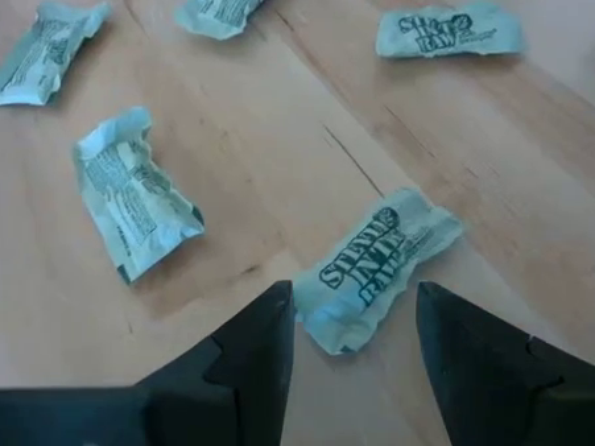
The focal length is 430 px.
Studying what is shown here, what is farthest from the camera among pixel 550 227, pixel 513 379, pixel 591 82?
pixel 591 82

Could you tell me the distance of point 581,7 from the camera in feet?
0.57

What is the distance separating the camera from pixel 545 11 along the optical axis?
17.4 centimetres

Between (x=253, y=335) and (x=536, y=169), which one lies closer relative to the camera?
(x=253, y=335)

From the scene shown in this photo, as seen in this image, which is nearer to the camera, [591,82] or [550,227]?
[550,227]

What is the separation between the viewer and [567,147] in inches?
5.45

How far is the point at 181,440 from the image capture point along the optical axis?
4.1cm

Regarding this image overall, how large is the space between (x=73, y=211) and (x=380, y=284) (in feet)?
0.33

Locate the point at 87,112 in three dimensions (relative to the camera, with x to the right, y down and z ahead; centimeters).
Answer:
(-7.7, -4.1, 16.1)

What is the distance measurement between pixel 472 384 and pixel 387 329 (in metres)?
0.04

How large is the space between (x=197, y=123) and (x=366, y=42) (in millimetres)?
75

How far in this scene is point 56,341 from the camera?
0.389 ft

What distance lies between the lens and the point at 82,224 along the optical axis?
13.7 centimetres

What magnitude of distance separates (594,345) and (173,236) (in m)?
0.12

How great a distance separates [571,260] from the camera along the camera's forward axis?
0.389 feet

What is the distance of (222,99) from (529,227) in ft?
0.37

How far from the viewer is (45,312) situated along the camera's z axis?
0.404 feet

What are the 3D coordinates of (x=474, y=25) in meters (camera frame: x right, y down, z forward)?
(0.069, -0.077, 0.164)

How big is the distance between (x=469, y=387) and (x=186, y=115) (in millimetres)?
128

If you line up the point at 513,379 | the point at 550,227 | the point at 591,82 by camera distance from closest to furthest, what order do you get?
the point at 513,379
the point at 550,227
the point at 591,82

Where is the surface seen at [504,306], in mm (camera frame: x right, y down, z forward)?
(57, 23, 114)

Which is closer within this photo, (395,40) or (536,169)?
(536,169)

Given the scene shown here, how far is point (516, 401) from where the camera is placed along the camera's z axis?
0.199 feet
